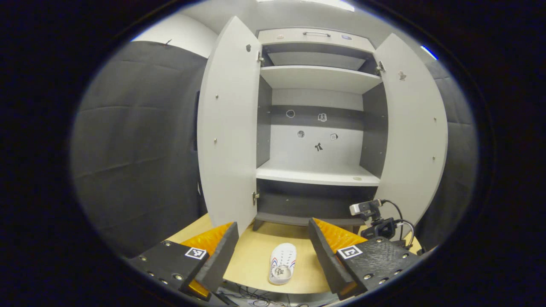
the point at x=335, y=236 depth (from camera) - 9.7 centimetres.
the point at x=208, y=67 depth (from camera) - 19.4 centimetres.
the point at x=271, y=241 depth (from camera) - 50.5 centimetres.
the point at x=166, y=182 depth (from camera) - 79.2 centimetres.
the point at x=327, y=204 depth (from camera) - 60.8 centimetres.
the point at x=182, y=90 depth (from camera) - 84.7 centimetres.
